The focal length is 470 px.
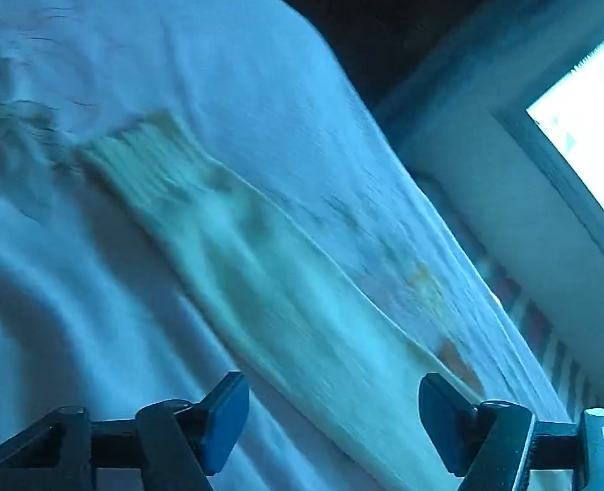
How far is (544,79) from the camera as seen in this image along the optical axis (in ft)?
5.437

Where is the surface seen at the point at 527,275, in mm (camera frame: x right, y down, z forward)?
(905, 112, 1756)

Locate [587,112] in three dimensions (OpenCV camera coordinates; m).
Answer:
(1.176, -0.577, 1.660)

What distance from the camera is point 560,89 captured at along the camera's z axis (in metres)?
1.696

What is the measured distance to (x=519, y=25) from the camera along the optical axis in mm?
1496

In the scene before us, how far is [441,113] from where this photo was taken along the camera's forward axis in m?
1.738

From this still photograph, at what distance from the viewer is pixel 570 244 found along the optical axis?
1.665 m

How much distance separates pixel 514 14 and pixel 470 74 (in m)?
0.302

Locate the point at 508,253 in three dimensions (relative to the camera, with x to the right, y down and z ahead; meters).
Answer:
(0.829, 0.024, 1.784)

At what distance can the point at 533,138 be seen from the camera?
5.602 feet

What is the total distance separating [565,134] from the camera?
172.6cm

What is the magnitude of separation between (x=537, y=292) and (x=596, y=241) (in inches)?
12.62

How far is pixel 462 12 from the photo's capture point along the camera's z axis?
169.7 cm

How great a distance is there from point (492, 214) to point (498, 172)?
0.563ft

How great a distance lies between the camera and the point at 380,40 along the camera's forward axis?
1.888m
